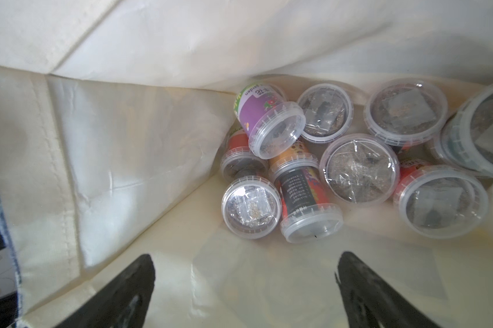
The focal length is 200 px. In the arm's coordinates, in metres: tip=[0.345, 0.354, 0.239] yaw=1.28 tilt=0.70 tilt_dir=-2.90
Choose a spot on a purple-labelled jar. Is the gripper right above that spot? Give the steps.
Purple-labelled jar: pixel (266, 122)
Spot straight below the gripper: (290, 219)
Gap right in the image ≈ -0.016 m
Gap up in the image ≈ 0.092 m
Image right, in the arm's axes = (cos(yaw), sin(yaw)) = (cos(1.28), sin(1.28)) = (0.287, 0.958)
Image up, in the arm's axes = (-sin(yaw), cos(yaw)) = (-0.958, 0.287)
Move = gap right × image right + gap up × image up = -0.016 × (0.287, 0.958) + 0.092 × (-0.958, 0.287) = (-0.093, 0.011) m
Target = tip + move = (0.345, 0.354) + (-0.093, 0.011) = (0.252, 0.365) m
Distance to move = √((-0.093)² + 0.011²) = 0.094 m
Lined up (within 0.02 m)? 0.094 ≥ 0.02, so no
